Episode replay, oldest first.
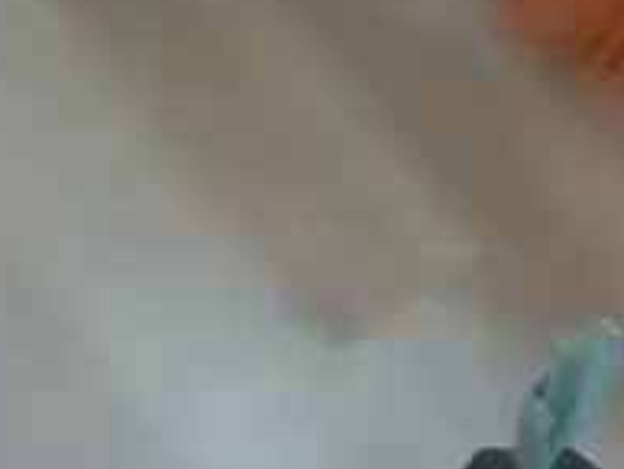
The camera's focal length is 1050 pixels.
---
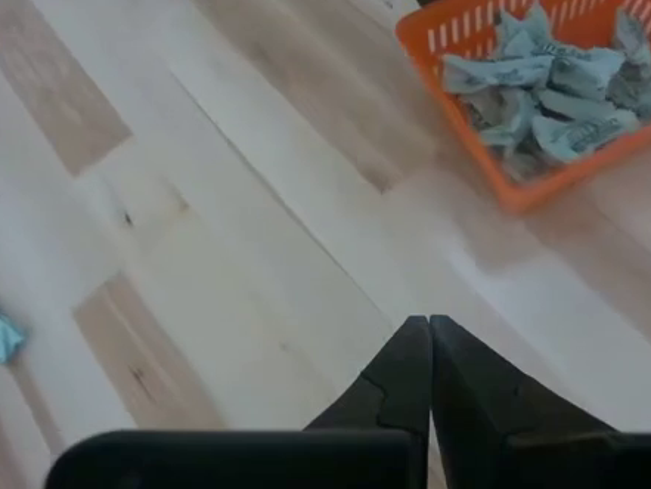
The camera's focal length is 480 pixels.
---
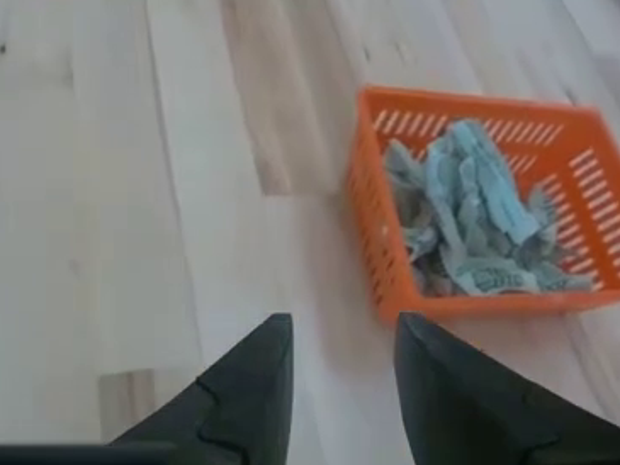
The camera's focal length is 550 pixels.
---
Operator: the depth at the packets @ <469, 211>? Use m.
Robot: About 0.258 m
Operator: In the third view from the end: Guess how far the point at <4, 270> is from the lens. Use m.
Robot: About 0.227 m
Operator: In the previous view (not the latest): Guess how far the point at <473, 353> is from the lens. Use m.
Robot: About 0.082 m
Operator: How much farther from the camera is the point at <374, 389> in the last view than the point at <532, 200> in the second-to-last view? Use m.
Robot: 0.053 m
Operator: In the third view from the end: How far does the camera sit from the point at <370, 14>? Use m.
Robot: About 0.281 m
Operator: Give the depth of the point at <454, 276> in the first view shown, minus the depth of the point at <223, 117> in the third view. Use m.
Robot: -0.055 m
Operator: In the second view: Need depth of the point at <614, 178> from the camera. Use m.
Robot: About 0.242 m
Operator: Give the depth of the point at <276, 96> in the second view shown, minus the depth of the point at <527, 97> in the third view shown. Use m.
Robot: -0.088 m
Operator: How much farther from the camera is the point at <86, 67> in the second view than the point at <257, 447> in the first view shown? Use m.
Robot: 0.135 m
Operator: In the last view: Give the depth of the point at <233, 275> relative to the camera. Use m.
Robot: About 0.261 m
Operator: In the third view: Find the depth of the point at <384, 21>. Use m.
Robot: About 0.390 m
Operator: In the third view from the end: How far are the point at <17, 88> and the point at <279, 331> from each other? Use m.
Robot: About 0.081 m
